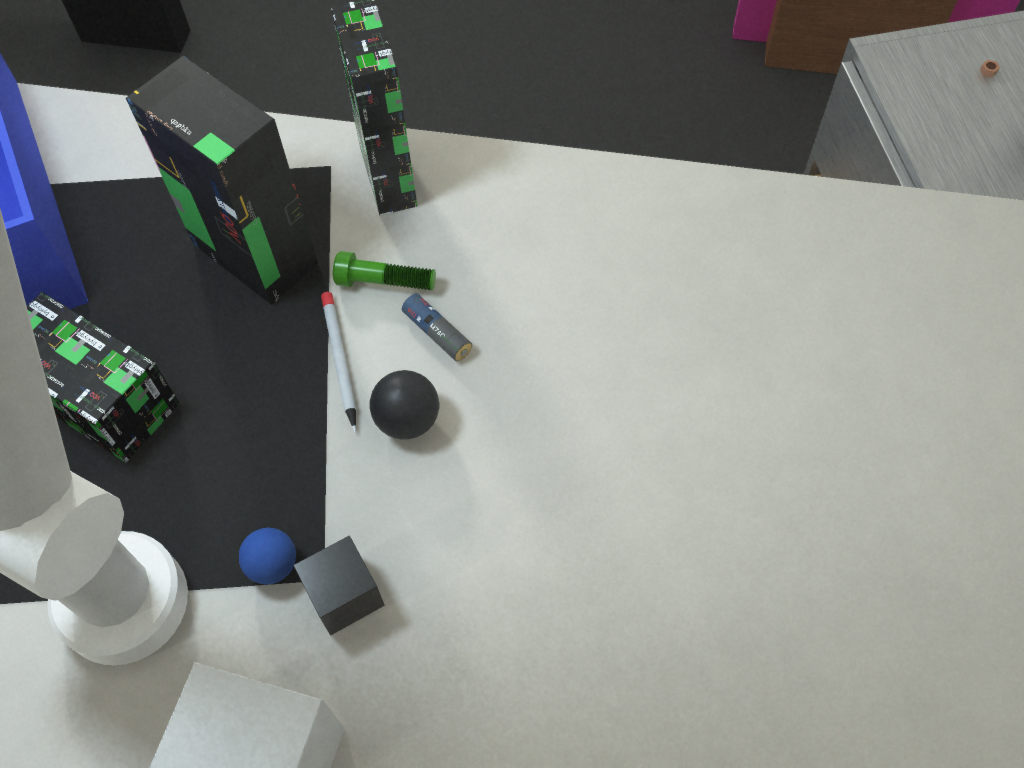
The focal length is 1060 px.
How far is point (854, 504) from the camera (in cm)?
84.8
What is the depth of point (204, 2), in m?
2.425
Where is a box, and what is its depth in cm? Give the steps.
Position in the image: (376, 104)
Endpoints: (353, 111), (401, 101)
Size in pixels = √((401 − 353)² + (111 − 101)²) = 49 px
Physical size ≈ 4.0 cm
Depth = focal length × physical size ÷ size in pixels = 1060 × 4.0 ÷ 49 = 86.5 cm
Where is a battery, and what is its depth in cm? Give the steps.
Position in the image: (436, 327)
Endpoints: (406, 299), (466, 355)
Size in pixels = √((466 − 406)² + (355 − 299)²) = 82 px
Physical size ≈ 7.5 cm
Depth = focal length × physical size ÷ size in pixels = 1060 × 7.5 ÷ 82 = 97.0 cm
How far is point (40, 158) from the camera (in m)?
1.027
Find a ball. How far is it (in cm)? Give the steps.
Position in the image: (404, 404)
Endpoints: (380, 380), (428, 428)
Size in pixels = √((428 − 380)² + (428 − 380)²) = 68 px
Physical size ≈ 5.4 cm
Depth = focal length × physical size ÷ size in pixels = 1060 × 5.4 ÷ 68 = 84.2 cm
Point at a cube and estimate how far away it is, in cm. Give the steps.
Position in the image: (339, 585)
Endpoints: (321, 550), (357, 619)
Size in pixels = √((357 − 321)² + (619 − 550)²) = 78 px
Physical size ≈ 5.9 cm
Depth = focal length × physical size ÷ size in pixels = 1060 × 5.9 ÷ 78 = 80.2 cm
